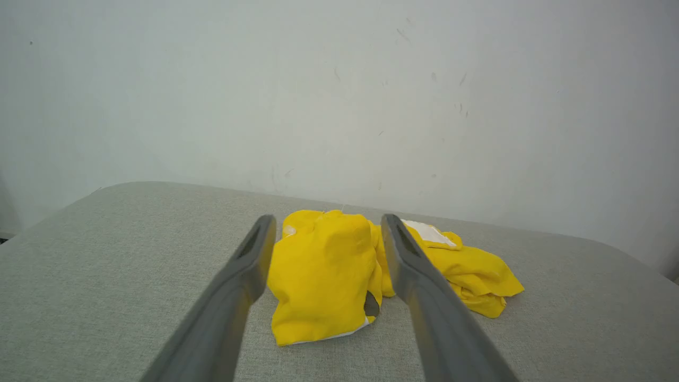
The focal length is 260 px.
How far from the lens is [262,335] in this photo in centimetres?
22.2

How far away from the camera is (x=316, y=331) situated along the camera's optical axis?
0.688ft

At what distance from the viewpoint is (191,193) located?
17.81 inches

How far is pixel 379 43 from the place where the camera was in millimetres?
524

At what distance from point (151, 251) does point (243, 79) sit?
0.392 meters

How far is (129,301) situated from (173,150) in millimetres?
462

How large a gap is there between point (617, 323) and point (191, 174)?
0.796m

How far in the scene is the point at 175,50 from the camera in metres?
0.524

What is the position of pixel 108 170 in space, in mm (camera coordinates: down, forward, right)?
(-39, 626, -557)

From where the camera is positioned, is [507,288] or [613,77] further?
[613,77]

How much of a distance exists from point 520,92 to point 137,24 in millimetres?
811

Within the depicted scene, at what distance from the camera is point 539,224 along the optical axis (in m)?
0.704

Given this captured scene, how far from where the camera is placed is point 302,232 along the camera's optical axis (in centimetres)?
25.8

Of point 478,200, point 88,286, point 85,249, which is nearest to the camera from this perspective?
point 88,286

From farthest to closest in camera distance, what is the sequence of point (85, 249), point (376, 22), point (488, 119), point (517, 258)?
point (488, 119) > point (376, 22) > point (517, 258) > point (85, 249)

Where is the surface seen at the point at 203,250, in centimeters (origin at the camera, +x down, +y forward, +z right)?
(7.6, 30.9, -15.7)

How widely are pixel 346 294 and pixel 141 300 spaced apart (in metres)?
0.189

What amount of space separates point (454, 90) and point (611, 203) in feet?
1.866

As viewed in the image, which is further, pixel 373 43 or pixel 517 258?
pixel 373 43

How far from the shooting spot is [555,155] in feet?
2.040

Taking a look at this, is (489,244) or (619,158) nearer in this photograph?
(489,244)

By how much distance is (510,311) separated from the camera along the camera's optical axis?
286mm

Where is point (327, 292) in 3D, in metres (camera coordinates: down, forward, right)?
(0.085, 0.209, -0.008)
